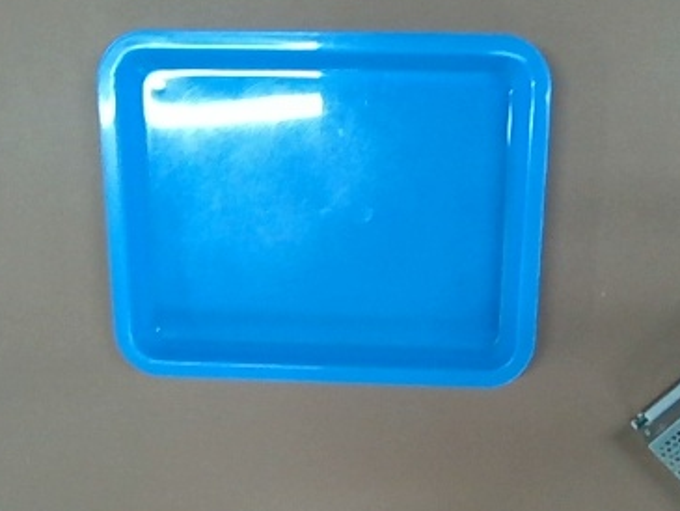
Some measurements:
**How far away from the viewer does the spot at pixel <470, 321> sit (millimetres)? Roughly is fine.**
584 mm

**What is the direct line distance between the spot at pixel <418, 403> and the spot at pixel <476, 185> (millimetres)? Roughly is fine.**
187 mm

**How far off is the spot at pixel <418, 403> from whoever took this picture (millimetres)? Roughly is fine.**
601 mm

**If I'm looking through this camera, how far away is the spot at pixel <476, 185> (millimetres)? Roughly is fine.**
566 mm

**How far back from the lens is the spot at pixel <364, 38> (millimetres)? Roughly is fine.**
530 mm

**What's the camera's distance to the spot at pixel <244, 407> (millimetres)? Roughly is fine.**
618 mm

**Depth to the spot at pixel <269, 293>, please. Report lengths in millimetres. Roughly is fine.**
599 mm

